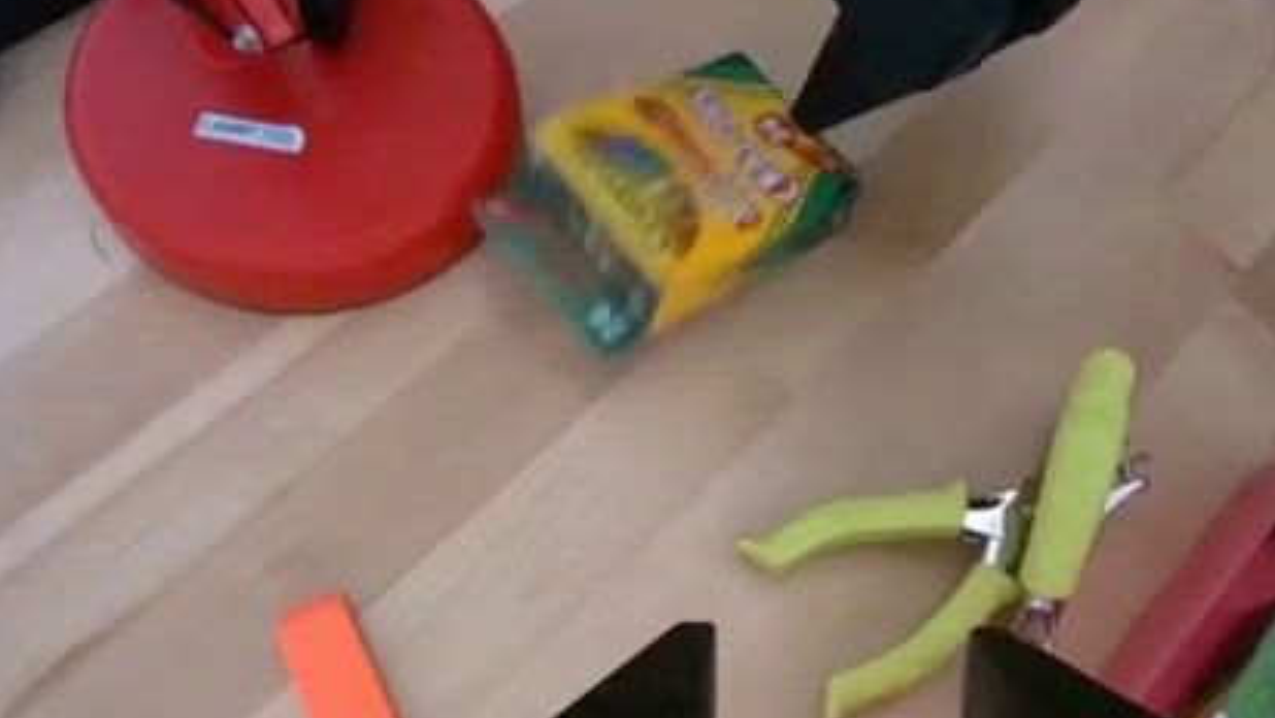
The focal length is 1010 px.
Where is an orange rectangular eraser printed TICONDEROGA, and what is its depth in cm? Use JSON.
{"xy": [323, 651], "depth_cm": 29.4}
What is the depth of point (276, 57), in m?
0.336
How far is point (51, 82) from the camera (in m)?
0.351
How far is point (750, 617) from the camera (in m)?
0.328
